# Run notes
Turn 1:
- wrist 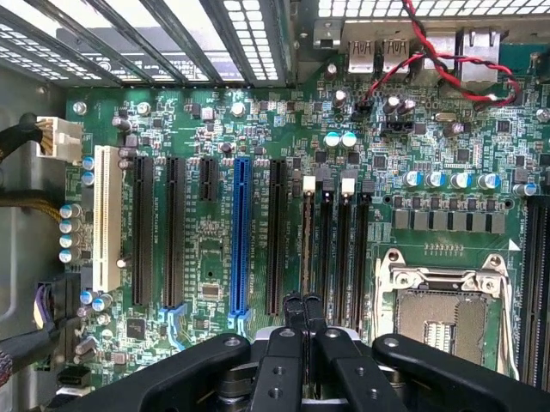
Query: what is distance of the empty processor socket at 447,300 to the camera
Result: 0.190 m.
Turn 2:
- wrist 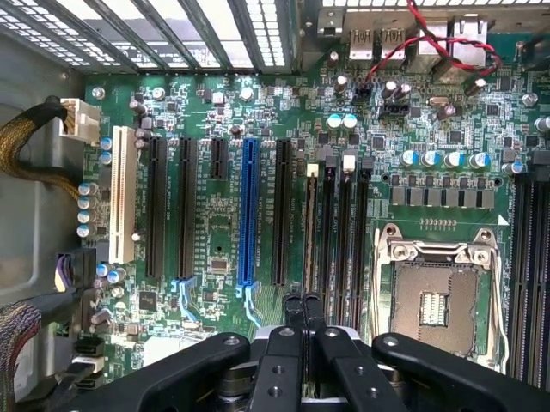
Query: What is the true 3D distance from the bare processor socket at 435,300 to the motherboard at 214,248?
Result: roughly 0.141 m
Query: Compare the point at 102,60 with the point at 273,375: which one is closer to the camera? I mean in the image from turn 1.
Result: The point at 273,375 is in front.
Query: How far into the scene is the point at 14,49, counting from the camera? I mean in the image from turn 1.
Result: Estimated at 0.155 m.
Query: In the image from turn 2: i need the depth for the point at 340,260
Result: Maybe 0.209 m.
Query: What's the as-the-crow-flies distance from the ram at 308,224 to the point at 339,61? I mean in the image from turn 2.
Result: I'd say 0.102 m.
